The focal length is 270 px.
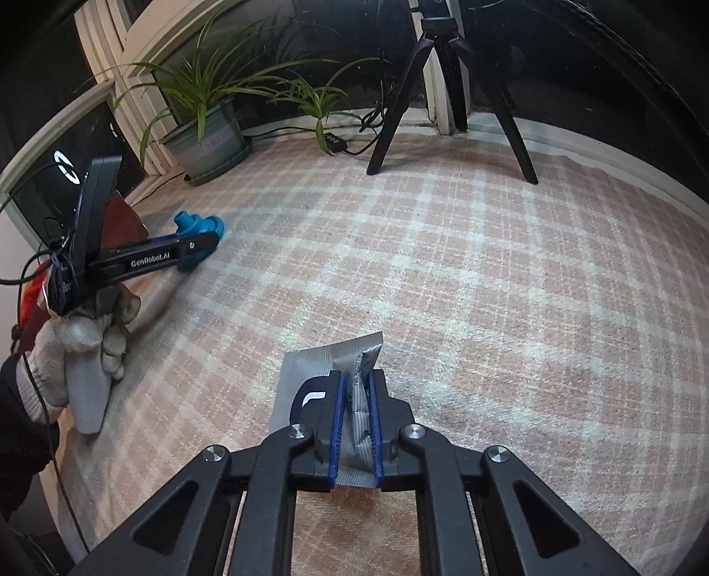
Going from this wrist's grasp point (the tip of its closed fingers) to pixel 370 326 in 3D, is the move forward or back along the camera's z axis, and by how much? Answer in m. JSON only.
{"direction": "forward", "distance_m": 0.033}

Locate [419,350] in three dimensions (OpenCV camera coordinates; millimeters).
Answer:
(36, 24, 147)

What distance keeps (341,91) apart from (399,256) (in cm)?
26.8

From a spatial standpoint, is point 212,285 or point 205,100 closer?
point 212,285

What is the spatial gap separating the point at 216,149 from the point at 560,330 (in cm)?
50.5

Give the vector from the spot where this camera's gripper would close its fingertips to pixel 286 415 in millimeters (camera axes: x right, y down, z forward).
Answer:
(-37, 19, 1)

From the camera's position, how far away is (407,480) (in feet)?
0.199

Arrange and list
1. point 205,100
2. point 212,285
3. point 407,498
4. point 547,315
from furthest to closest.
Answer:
point 205,100
point 212,285
point 547,315
point 407,498

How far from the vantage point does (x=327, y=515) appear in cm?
10.5

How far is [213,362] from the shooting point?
0.173m

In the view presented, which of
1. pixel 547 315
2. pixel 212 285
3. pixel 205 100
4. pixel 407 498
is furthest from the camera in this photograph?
pixel 205 100

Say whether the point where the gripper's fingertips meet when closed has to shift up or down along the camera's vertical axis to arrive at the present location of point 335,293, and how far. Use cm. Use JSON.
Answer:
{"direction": "up", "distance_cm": 4.5}

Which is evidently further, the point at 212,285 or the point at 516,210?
the point at 212,285

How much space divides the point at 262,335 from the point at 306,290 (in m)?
0.044

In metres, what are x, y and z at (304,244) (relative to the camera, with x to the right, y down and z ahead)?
(-0.042, -0.052, 0.220)

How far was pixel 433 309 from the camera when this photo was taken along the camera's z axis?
6.28 inches

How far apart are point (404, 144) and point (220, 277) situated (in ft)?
0.877

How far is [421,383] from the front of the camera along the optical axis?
0.135 metres

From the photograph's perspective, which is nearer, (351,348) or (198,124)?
(351,348)

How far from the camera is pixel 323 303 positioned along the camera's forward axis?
0.180 meters

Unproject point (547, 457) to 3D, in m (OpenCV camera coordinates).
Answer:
(0.095, 0.074, 0.095)

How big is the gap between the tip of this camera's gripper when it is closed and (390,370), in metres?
0.022

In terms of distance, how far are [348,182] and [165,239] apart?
214 mm

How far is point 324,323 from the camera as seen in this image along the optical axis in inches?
6.72

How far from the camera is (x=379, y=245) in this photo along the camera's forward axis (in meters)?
0.200

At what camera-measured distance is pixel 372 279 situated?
183mm

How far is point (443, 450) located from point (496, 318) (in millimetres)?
106
